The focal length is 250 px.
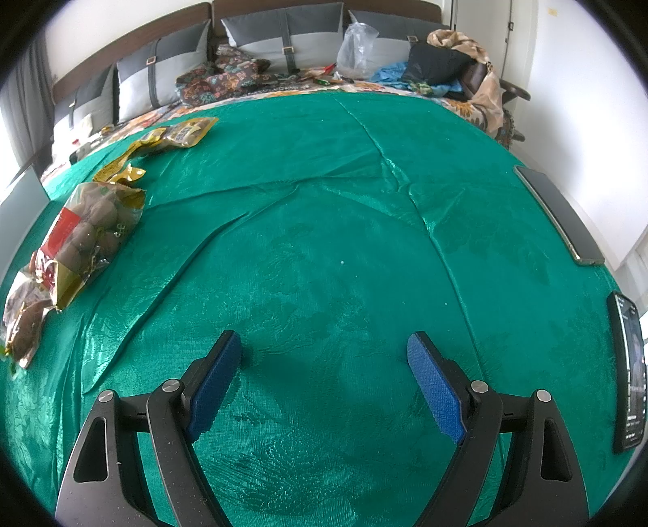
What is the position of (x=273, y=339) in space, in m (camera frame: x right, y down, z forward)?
(-0.024, 0.037, 0.125)

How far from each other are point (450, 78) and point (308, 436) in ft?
4.361

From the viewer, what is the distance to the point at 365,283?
0.145 meters

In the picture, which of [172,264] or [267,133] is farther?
[267,133]

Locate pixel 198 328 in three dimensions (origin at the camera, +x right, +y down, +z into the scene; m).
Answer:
(-0.069, 0.034, 0.128)

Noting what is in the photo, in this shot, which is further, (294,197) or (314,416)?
(294,197)

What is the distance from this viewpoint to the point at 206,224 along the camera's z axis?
7.12 inches

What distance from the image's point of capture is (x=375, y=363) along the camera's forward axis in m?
0.115

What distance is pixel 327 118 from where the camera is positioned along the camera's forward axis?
32.3cm

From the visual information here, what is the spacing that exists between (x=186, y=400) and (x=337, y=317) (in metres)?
0.088

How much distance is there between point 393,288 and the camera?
14.2 cm

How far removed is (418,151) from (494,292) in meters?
0.193

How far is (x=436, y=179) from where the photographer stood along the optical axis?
0.712 feet

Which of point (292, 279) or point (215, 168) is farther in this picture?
point (215, 168)

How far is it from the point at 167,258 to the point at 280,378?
0.122 metres

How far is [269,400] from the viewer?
0.105 meters

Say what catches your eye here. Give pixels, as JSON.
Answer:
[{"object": "phone", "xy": [630, 373]}, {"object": "plastic bag", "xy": [359, 49]}, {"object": "gold nut bag", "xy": [91, 227]}]

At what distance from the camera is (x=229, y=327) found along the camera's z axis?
0.129 meters
